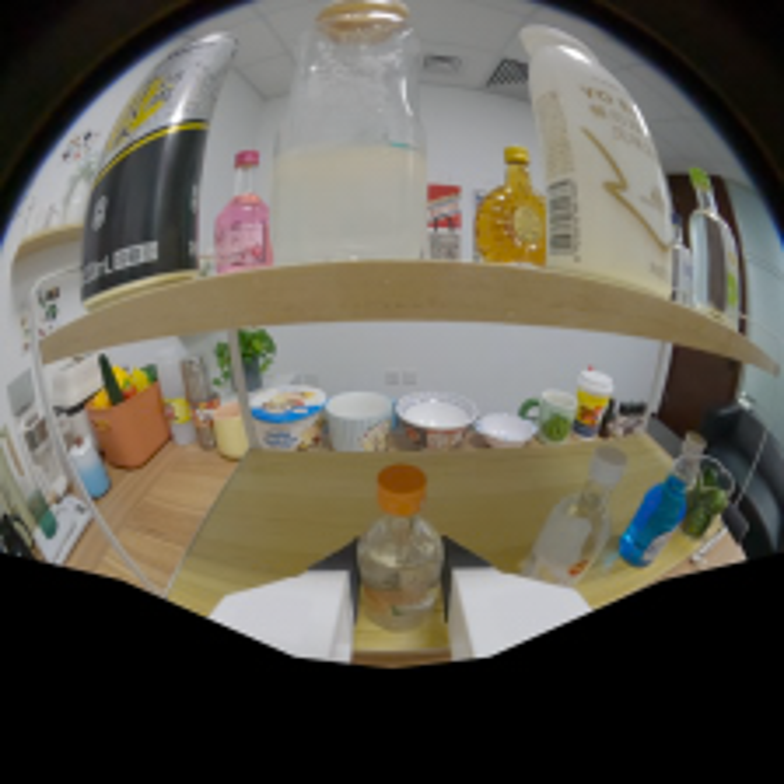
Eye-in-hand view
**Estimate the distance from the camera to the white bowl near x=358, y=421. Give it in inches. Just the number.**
19.4

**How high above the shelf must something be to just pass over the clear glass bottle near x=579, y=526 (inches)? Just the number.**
3.8

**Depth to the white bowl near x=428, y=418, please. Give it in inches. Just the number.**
22.7

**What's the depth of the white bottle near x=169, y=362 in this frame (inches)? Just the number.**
19.4

